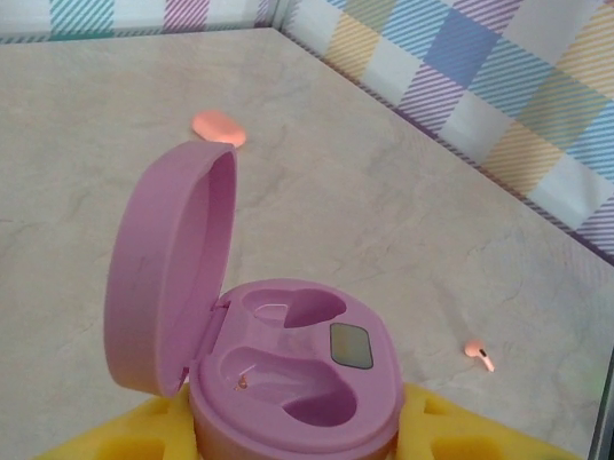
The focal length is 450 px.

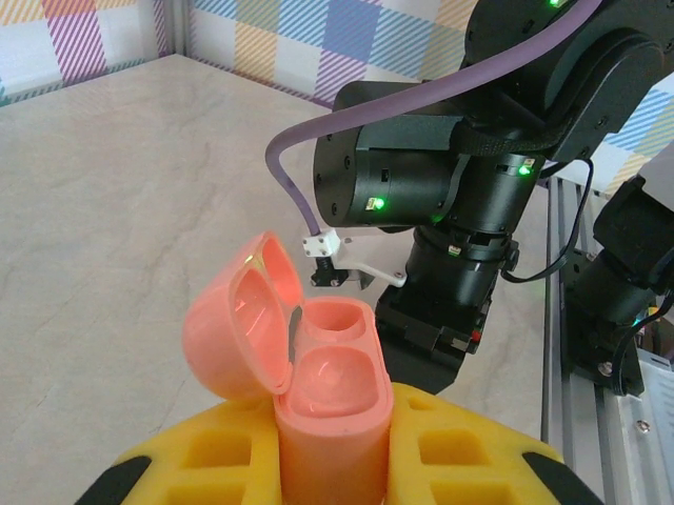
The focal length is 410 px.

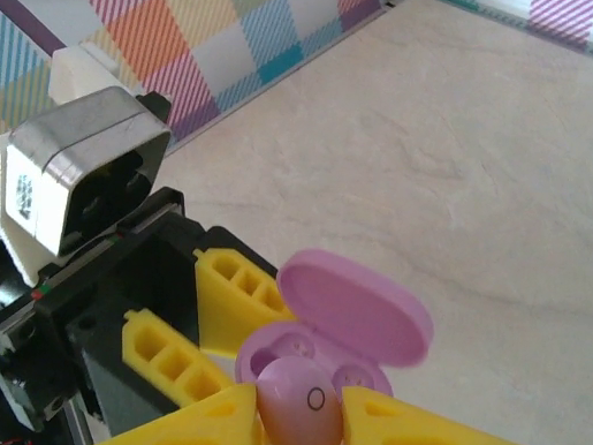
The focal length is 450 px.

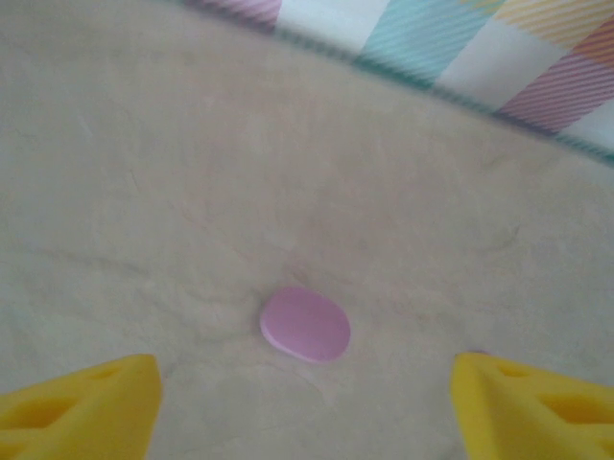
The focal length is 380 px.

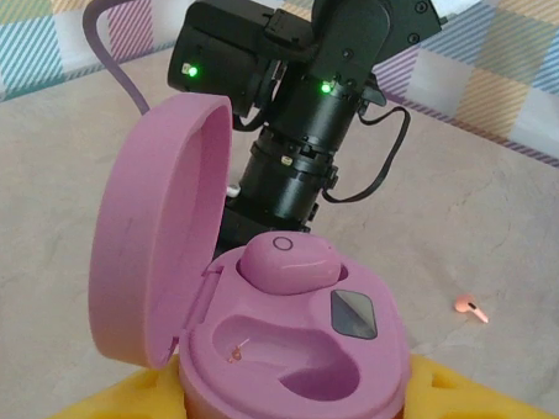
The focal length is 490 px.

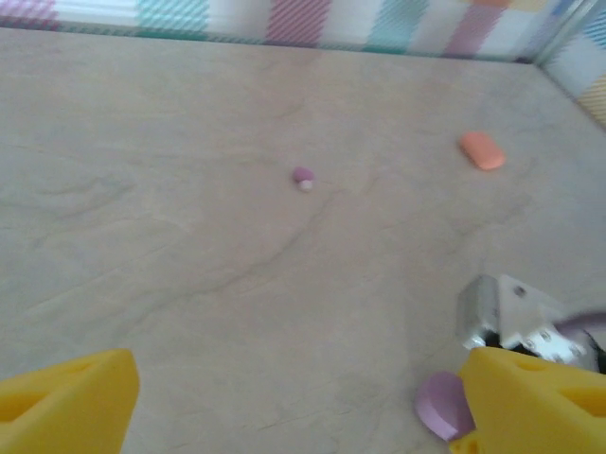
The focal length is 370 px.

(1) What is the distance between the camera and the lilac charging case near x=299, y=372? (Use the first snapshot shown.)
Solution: 0.083m.
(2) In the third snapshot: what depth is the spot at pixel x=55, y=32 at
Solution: 0.558m.
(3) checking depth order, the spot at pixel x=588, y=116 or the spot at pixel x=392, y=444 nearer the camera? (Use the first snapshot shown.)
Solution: The spot at pixel x=392, y=444.
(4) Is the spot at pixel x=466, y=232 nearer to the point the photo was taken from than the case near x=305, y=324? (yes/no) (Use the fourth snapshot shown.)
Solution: No.
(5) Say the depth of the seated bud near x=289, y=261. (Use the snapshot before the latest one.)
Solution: 0.095m.
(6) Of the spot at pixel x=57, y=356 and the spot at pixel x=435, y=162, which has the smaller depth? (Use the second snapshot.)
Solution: The spot at pixel x=435, y=162.
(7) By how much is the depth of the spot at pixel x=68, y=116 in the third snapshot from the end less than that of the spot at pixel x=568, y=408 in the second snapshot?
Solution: 0.085m.
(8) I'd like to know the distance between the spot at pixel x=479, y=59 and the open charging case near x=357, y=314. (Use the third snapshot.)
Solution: 0.560m.
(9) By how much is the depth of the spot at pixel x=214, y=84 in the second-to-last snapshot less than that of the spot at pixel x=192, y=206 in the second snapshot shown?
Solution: 0.141m.
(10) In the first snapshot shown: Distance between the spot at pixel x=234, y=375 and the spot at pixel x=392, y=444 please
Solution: 0.030m.
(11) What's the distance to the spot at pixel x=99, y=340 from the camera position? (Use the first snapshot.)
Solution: 0.292m.
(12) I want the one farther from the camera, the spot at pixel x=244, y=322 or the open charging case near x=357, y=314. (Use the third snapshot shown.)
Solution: The spot at pixel x=244, y=322.
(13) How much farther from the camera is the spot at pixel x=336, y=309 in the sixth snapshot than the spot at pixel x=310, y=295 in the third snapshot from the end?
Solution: 0.061m.
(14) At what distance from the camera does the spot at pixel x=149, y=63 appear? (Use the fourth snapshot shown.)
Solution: 0.295m.
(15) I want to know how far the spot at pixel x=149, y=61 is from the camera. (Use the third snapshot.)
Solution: 0.643m.
